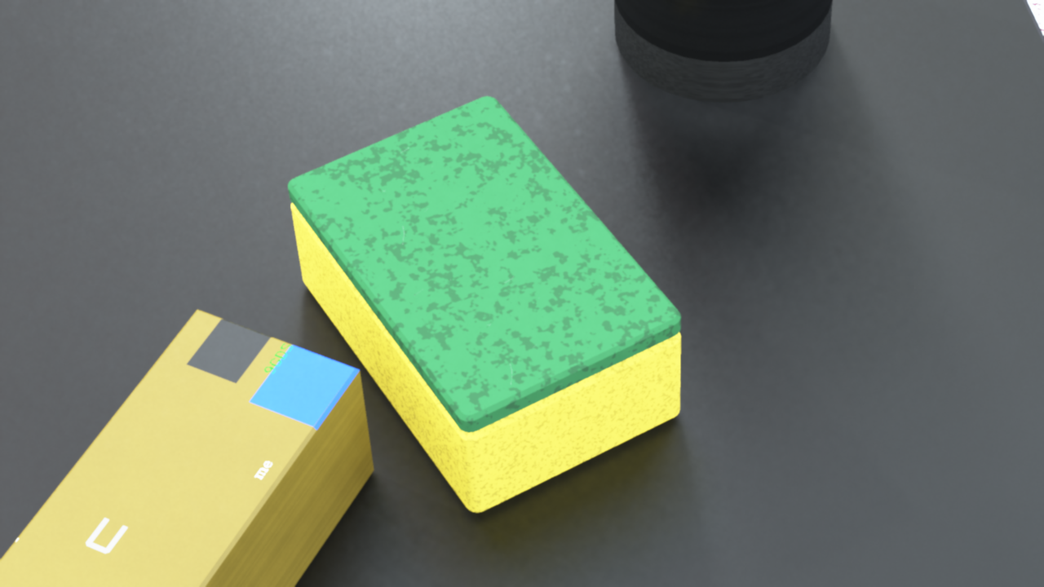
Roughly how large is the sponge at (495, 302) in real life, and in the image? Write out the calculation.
Real size: about 9.6 cm
Endpoints: (379, 142), (603, 451)
Size in the image = sqrt((603 - 379)^2 + (451 - 142)^2) = 382 px
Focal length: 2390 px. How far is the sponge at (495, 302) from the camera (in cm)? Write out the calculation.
Depth = focal length * real size / size in the image = 2390 * 9.6 / 382 = 60.1 cm
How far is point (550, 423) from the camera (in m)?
0.55
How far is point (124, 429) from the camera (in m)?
0.53
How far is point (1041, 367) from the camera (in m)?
0.58
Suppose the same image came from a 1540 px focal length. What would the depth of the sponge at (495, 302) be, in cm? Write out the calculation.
Depth = focal length * real size / size in the image = 1540 * 9.6 / 382 = 38.7 cm
